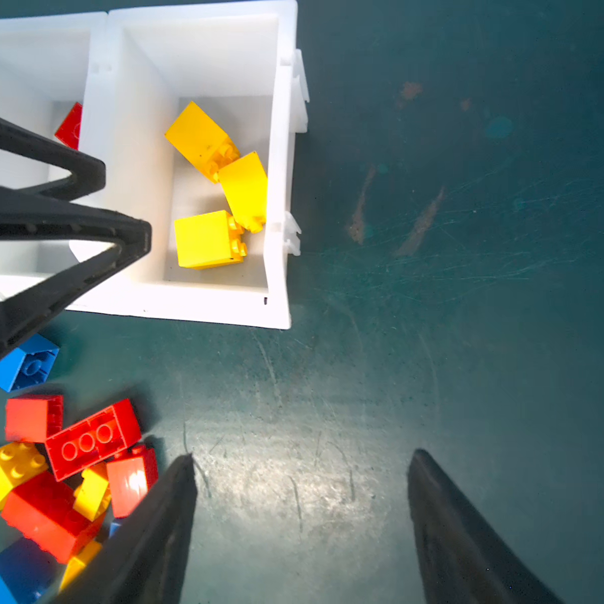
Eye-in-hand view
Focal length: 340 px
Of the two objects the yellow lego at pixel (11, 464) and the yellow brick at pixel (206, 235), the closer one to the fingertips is the yellow brick.
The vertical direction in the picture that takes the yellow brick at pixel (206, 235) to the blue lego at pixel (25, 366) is down.
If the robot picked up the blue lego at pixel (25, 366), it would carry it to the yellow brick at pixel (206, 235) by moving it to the right in the frame.
